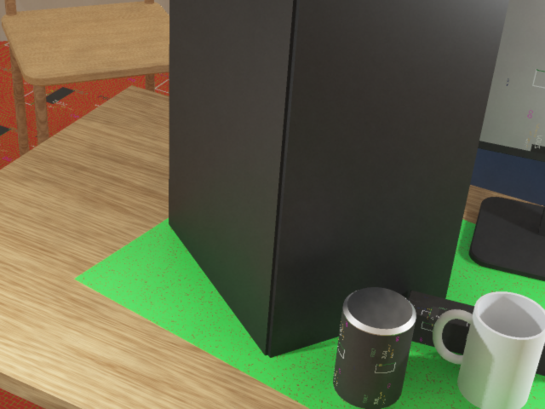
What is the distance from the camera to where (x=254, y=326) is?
40.31 inches

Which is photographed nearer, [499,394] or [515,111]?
[499,394]

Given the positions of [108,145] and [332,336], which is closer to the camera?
[332,336]

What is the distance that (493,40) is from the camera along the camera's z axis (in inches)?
36.31

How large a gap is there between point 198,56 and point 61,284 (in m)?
0.323

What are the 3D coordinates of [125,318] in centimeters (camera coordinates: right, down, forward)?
(-16.9, 13.0, 105.3)

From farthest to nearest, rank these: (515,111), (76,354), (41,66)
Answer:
1. (41,66)
2. (515,111)
3. (76,354)

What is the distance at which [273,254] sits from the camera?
0.939 m

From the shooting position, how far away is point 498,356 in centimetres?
92.5

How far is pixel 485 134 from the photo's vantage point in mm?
1172

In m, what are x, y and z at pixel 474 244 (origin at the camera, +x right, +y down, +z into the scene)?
(0.265, 0.053, 1.204)

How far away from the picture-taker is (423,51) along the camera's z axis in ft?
2.906

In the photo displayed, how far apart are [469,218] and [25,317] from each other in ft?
2.009

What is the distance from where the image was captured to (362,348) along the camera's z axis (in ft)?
2.981

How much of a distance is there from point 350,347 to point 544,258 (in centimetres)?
39.1

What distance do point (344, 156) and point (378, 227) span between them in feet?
0.376

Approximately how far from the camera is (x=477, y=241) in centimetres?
121.1

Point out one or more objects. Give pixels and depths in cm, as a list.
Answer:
- mug [495, 354]: 92.5 cm
